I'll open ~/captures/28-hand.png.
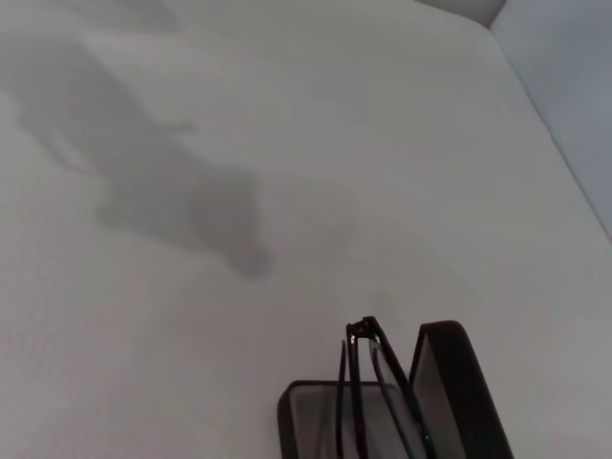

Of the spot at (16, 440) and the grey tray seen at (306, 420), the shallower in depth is the spot at (16, 440).
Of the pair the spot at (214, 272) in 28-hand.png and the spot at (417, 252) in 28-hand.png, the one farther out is the spot at (417, 252) in 28-hand.png.
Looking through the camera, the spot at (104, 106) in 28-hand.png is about 35.5 centimetres away.
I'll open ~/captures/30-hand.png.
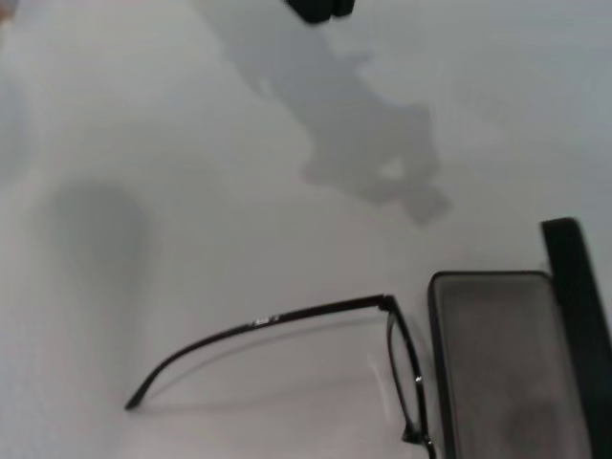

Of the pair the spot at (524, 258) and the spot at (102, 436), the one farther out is the spot at (524, 258).
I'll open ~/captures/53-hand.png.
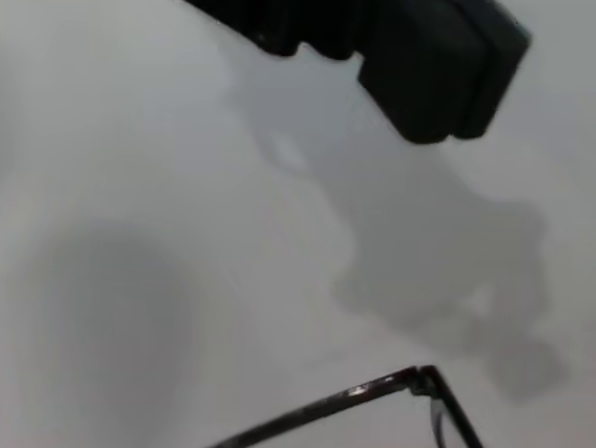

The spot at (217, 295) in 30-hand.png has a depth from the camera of 33.7 centimetres.
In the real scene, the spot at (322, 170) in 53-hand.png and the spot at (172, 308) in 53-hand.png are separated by 8.7 centimetres, point to point.
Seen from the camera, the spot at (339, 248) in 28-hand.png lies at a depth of 36.5 centimetres.
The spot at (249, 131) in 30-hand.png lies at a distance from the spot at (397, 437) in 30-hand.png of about 21.7 centimetres.
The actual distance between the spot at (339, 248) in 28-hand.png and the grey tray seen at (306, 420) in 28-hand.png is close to 12.3 centimetres.
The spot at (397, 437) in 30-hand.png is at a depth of 30.6 centimetres.
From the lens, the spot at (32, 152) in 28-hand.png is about 31.4 centimetres away.
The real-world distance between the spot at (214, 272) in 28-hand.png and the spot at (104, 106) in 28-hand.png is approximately 12.9 centimetres.
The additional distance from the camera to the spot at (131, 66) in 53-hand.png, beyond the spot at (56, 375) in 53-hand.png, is 7.9 centimetres.
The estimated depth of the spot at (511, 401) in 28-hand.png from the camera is 34.7 centimetres.
